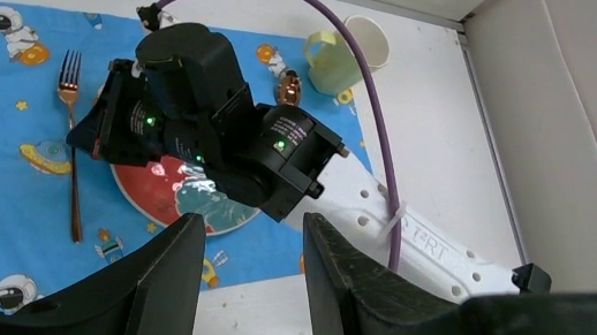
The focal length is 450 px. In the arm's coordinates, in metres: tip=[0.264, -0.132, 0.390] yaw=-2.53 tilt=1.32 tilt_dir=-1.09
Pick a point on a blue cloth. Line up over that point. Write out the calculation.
Blue cloth: pixel (5, 250)
Where the gripper would land: (99, 314)
Gap right in the image ≈ -0.098 m
Gap up in the image ≈ 0.058 m
Image right, in the arm's axes = (cos(yaw), sin(yaw)) = (cos(-2.53), sin(-2.53)) = (-0.819, -0.574)
Image up, in the arm's axes = (-sin(yaw), cos(yaw)) = (0.574, -0.819)
Move = gap right × image right + gap up × image up = -0.098 × (-0.819, -0.574) + 0.058 × (0.574, -0.819) = (0.114, 0.009) m
New position = tip + move = (0.264, -0.132) + (0.114, 0.009) = (0.378, -0.123) m
Distance to move = √(0.114² + 0.009²) = 0.114 m
Lined up before moving (within 0.02 m)? 0.114 ≥ 0.02, so no
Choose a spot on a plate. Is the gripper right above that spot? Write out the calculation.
Plate: pixel (168, 188)
Where the gripper would land: (99, 314)
Gap right in the image ≈ 0.057 m
Gap up in the image ≈ 0.144 m
Image right, in the arm's axes = (cos(yaw), sin(yaw)) = (cos(-2.53), sin(-2.53)) = (-0.819, -0.574)
Image up, in the arm's axes = (-sin(yaw), cos(yaw)) = (0.574, -0.819)
Move = gap right × image right + gap up × image up = 0.057 × (-0.819, -0.574) + 0.144 × (0.574, -0.819) = (0.036, -0.151) m
New position = tip + move = (0.264, -0.132) + (0.036, -0.151) = (0.300, -0.283) m
Distance to move = √(0.036² + (-0.151)²) = 0.155 m
Lined up (within 0.02 m)? 0.155 ≥ 0.02, so no
